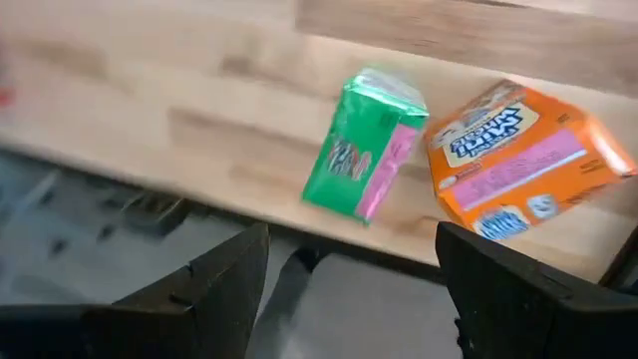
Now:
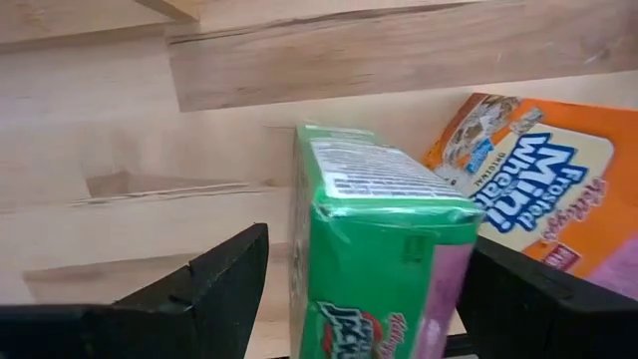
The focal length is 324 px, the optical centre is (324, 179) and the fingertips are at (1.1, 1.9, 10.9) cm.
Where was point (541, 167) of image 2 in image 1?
[501, 126]
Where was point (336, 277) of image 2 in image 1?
[343, 121]
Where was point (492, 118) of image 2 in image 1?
[501, 95]
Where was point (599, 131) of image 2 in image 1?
[538, 109]
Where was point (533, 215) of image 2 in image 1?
[478, 150]
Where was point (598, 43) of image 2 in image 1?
[629, 68]
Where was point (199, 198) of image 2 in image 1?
[286, 95]
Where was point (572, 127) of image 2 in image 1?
[531, 107]
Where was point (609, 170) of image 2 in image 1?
[526, 130]
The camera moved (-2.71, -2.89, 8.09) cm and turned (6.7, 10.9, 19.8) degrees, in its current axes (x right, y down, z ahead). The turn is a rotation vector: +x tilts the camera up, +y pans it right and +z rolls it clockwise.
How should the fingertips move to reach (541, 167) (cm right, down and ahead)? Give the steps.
Same point in image 1: (501, 126)
Lens distortion: small
With the camera's turn undone = (501, 126) rotated by (-6.7, -10.9, -19.8) degrees = (407, 125)
Disparity in x = 407 - 541 = -134 px
Pixels from centre = 407 - 324 = 83 px
Depth = (focal length * move right - pixels from centre * move ahead) / disparity = (324 * (-2.71) - 83 * 8.09) / (-134) = (-878.04 - 671.47) / (-134) = -1549.51 / (-134) = 11.6 cm
Right of the camera = (x - centre x) * depth / focal length = (541 - 324) * 11.6 / 324 = 7.8 cm
Down from the camera = (y - centre y) * depth / focal length = (167 - 179) * 11.6 / 324 = -0.4 cm
From the fingertips = (right, down, depth) - fingertips = (7.8, -0.4, 11.6) - (1.1, 1.9, 10.9) = (6.7, -2.3, 0.7) cm
Between the fingers? no
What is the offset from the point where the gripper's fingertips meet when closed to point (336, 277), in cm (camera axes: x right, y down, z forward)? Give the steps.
Same point in image 1: (343, 121)
Lens distortion: small
With the camera's turn undone = (343, 121) rotated by (-6.7, -10.9, -19.8) degrees = (268, 166)
Disparity in y = 166 - 277 = -111 px
Pixels from centre = 166 - 179 = -13 px
Depth = (focal length * move down - pixels from centre * move ahead) / disparity = (324 * (-2.89) - (-13) * 8.09) / (-111) = (-936.36 - (-105.17)) / (-111) = -831.19 / (-111) = 7.5 cm
Right of the camera = (x - centre x) * depth / focal length = (336 - 324) * 7.5 / 324 = 0.3 cm
Down from the camera = (y - centre y) * depth / focal length = (277 - 179) * 7.5 / 324 = 2.3 cm
From the fingertips = (right, down, depth) - fingertips = (0.3, 2.3, 7.5) - (1.1, 1.9, 10.9) = (-0.8, 0.4, -3.4) cm
Between the fingers? maybe
